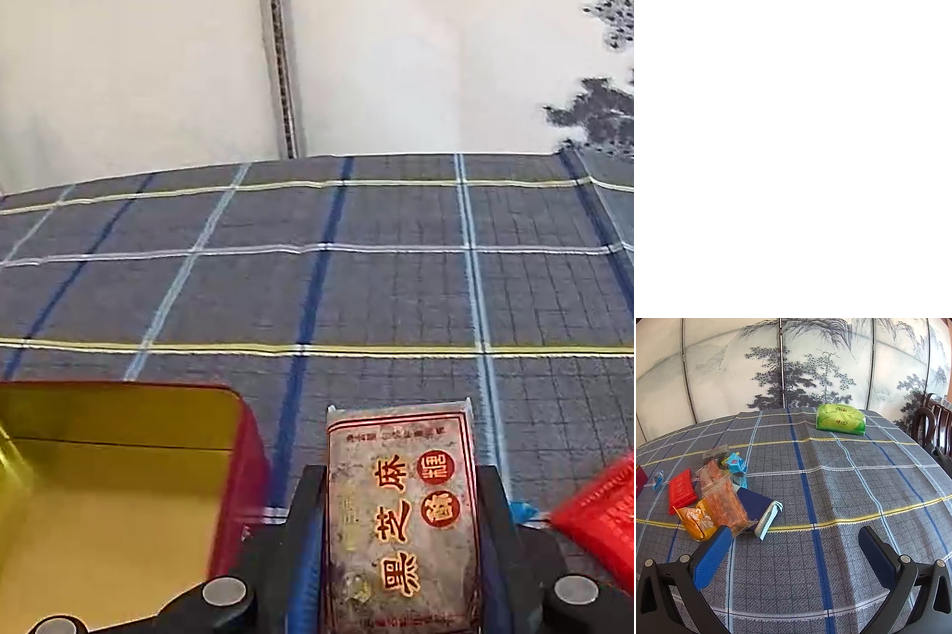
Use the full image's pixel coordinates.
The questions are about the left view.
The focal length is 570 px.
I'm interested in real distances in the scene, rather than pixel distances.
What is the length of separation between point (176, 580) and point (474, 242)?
30.2 centimetres

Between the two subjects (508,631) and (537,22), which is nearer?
(508,631)

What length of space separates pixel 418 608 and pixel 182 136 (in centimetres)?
71.9

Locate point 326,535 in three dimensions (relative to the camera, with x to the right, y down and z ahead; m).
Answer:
(0.001, 0.040, 0.100)

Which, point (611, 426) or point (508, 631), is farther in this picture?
point (611, 426)

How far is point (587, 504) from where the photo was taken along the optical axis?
0.726 feet

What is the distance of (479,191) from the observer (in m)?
0.466

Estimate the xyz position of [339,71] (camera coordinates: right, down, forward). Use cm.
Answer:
(2.0, -29.4, 63.8)

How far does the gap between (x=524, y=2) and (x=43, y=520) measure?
65.4cm

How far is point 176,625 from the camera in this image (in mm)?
67

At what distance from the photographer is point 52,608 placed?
0.221m

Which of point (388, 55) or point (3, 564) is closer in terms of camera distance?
point (3, 564)

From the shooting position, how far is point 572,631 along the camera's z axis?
0.205 ft

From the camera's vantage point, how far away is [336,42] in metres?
0.615

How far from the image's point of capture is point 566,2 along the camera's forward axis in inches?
20.89

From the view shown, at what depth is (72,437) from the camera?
0.295 metres

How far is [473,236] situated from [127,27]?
521 mm
